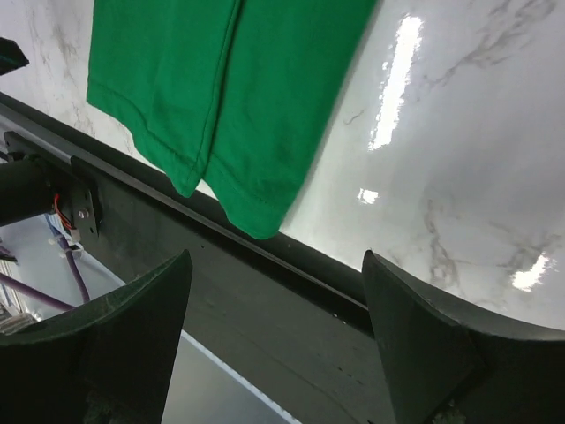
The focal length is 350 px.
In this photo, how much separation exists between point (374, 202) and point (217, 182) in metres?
0.097

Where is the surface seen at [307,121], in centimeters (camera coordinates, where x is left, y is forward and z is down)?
(-1.3, 16.7, -4.4)

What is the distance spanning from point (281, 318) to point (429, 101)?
0.163 metres

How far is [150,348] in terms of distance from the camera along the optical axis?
101 mm

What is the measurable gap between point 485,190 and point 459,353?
0.291 ft

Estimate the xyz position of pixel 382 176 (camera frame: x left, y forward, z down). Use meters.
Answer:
(-0.047, 0.160, -0.017)

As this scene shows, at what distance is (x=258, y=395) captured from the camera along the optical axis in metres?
0.286

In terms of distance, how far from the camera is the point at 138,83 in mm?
234

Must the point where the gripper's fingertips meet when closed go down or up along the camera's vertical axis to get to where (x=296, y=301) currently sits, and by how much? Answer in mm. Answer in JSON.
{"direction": "down", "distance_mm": 36}

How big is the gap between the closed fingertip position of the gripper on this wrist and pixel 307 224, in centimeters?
5.3

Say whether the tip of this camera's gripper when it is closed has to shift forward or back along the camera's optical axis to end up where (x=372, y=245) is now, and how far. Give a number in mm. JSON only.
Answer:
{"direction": "forward", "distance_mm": 27}

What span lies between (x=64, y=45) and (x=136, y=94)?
0.112m

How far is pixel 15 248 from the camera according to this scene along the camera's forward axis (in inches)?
23.97

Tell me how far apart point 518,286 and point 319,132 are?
109 mm

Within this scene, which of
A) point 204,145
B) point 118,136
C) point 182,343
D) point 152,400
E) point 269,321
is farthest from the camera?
point 182,343

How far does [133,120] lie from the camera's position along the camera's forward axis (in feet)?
0.809

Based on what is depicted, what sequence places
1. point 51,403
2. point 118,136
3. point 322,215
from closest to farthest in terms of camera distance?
point 51,403 → point 322,215 → point 118,136

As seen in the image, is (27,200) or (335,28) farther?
(27,200)

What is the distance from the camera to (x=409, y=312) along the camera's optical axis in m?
0.097

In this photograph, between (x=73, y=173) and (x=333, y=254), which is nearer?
(x=333, y=254)

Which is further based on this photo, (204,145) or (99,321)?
(204,145)

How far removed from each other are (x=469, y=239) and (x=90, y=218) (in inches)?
13.50

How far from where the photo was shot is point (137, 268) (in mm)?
336

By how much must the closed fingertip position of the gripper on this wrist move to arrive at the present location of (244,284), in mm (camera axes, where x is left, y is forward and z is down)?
(24, 98, 31)

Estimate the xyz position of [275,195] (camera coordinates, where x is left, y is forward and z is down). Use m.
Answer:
(0.003, 0.189, -0.009)

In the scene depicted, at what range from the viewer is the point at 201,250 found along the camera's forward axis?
266 mm

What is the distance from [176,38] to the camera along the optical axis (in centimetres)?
20.0
